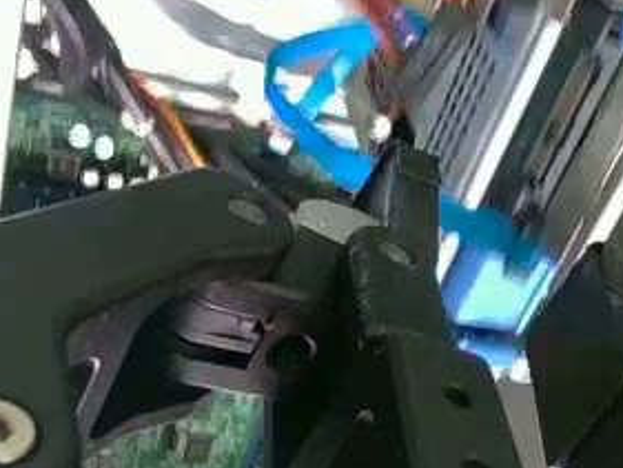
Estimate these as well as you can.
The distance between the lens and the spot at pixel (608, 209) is 23.9 cm.
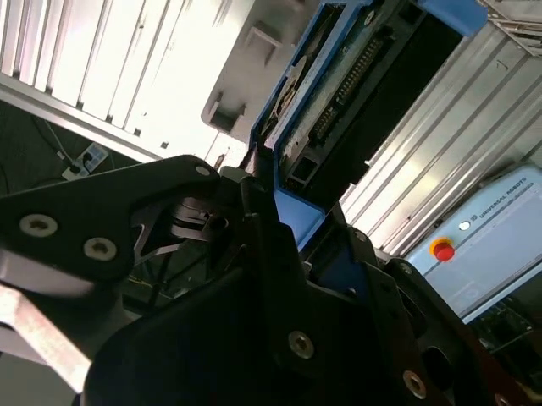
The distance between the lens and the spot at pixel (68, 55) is 41.2 cm.
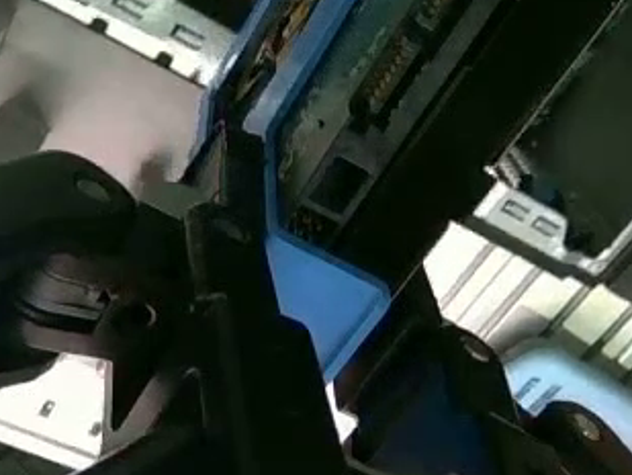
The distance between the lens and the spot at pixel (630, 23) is 43.9 cm.
